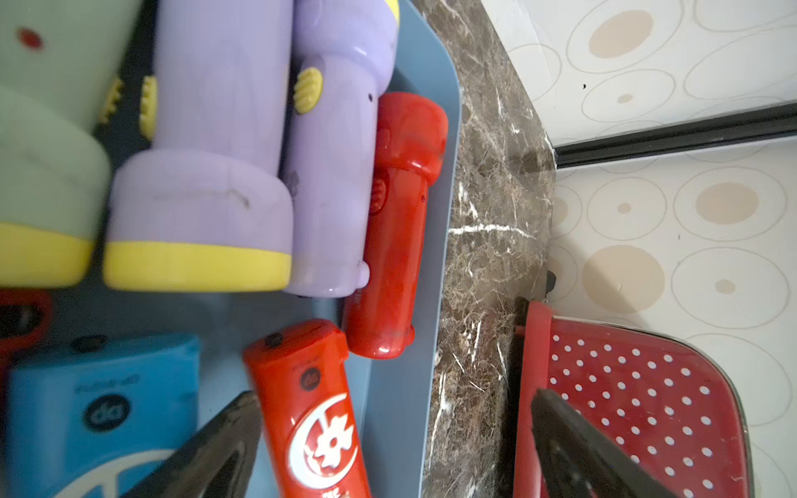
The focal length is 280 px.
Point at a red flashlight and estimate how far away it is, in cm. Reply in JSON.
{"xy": [413, 121], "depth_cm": 13.3}
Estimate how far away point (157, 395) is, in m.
0.07
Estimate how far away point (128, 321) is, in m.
0.09
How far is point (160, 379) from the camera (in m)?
0.07
